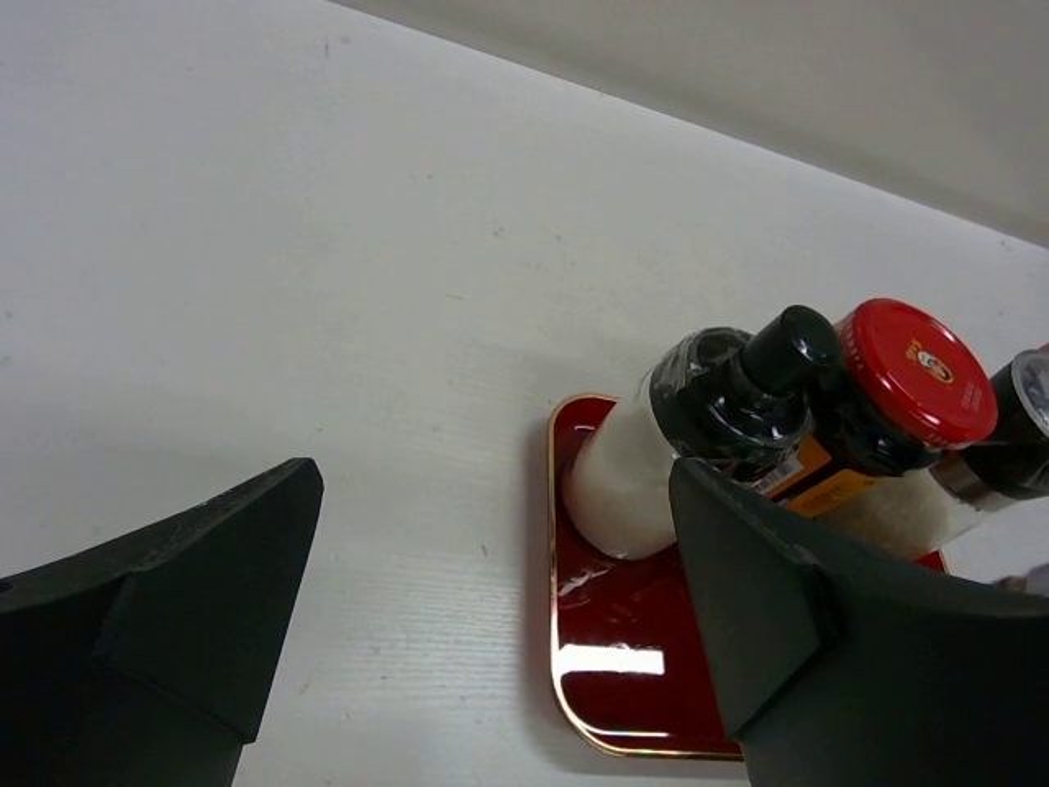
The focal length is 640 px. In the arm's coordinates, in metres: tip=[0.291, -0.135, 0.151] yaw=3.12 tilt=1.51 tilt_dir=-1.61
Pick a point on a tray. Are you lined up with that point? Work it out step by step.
Tray: pixel (628, 659)
Spot straight below the gripper: (378, 636)
Offset right in the picture ~ 0.110 m
Offset up in the picture ~ -0.001 m
Picture right, in the arm's axes = (cos(yaw), sin(yaw)) = (cos(3.12), sin(3.12)) = (-1.000, 0.022)
Picture up, in the arm's axes = (-sin(yaw), cos(yaw)) = (-0.022, -1.000)
Move = offset right * picture right + offset up * picture up = 0.110 * (-1.000, 0.022) + (-0.001) * (-0.022, -1.000) = (-0.110, 0.003) m
Goal = tip + move = (0.291, -0.135) + (-0.110, 0.003) = (0.181, -0.132) m
Length of the move = sqrt((-0.110)**2 + 0.003**2) = 0.110 m
Lined up (within 0.02 m)? 0.110 >= 0.02, so no
